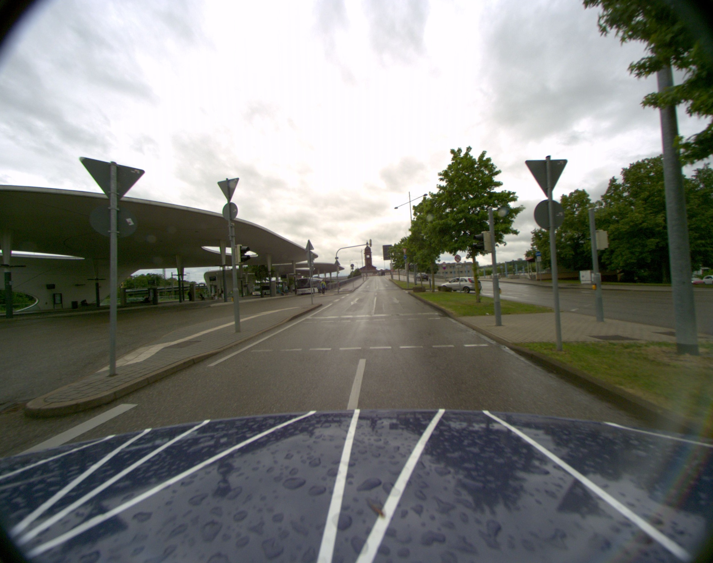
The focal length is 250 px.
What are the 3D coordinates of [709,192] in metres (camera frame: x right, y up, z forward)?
(28.59, 7.47, 20.36)

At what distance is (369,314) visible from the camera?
12452mm

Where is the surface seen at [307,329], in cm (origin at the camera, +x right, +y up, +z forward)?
(-183, -164, 913)

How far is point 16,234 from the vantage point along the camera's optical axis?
62.2 feet

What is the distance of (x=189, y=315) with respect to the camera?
15730mm

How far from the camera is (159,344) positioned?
7.49m

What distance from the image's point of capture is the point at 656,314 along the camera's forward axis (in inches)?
369

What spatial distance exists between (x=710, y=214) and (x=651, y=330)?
23846 mm

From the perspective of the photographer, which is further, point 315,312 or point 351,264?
point 351,264

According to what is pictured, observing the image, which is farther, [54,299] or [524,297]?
[54,299]

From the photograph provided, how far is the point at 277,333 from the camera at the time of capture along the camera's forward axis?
866cm

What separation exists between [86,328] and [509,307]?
20.4 meters

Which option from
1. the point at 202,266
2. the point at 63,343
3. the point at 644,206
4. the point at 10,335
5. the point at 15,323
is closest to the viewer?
the point at 63,343

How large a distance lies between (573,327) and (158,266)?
56.0m

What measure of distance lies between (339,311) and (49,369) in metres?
10.1

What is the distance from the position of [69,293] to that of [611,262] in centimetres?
7527

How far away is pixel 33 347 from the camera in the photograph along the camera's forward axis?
8.26 metres

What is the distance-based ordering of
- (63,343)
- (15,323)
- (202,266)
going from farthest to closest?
1. (202,266)
2. (15,323)
3. (63,343)

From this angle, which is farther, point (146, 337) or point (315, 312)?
point (315, 312)

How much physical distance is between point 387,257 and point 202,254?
38976 millimetres

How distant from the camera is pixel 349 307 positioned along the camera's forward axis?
49.9ft

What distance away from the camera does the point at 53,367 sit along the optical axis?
5.77m

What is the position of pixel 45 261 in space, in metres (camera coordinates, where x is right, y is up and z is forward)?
(-42.52, 3.08, 34.06)
